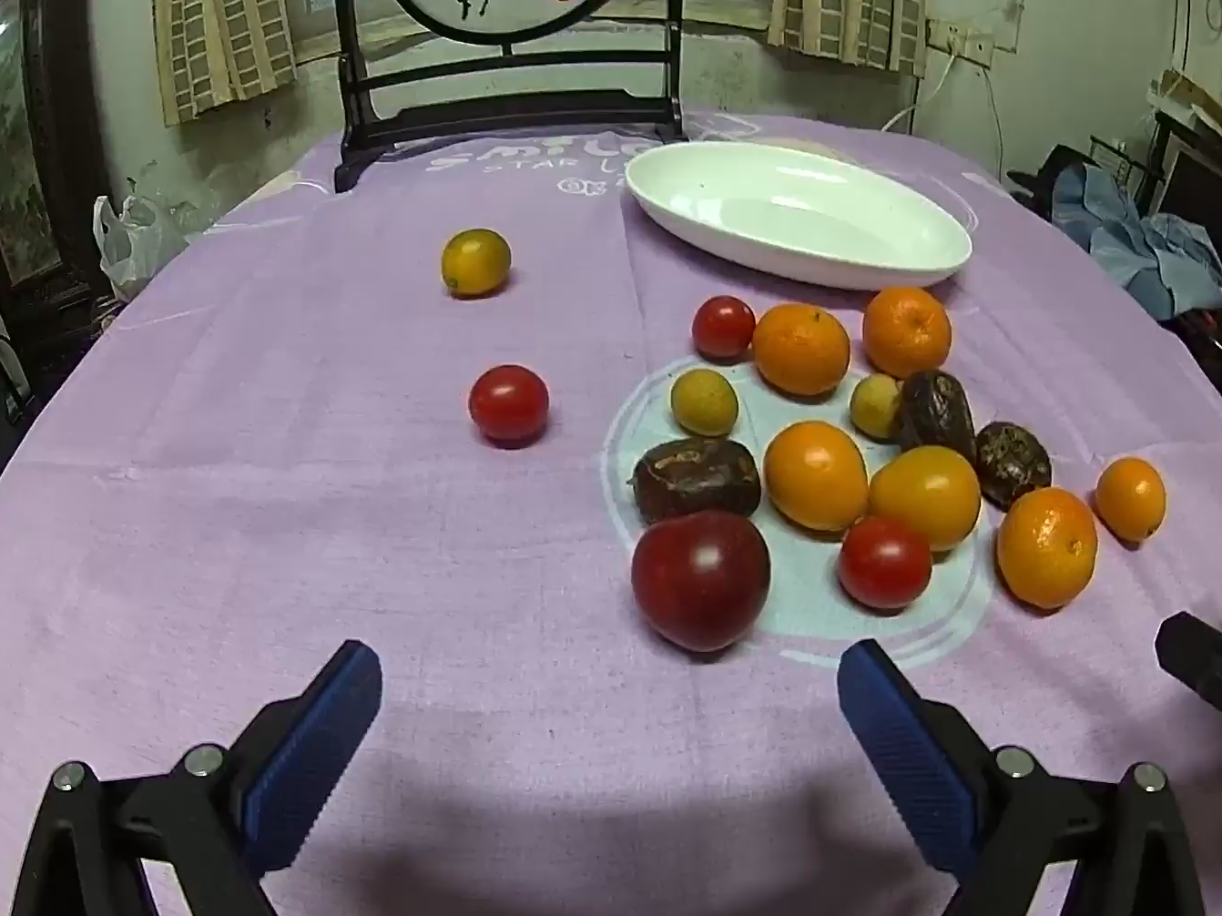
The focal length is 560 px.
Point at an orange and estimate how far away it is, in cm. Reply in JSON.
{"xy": [1050, 532], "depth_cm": 14.7}
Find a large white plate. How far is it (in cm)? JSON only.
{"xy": [781, 211], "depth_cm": 38.2}
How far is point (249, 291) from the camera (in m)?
0.306
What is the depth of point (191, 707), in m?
0.136
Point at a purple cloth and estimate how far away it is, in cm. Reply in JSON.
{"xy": [579, 844], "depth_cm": 12.0}
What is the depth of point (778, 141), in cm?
50.1
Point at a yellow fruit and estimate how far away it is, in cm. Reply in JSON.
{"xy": [706, 404], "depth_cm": 20.8}
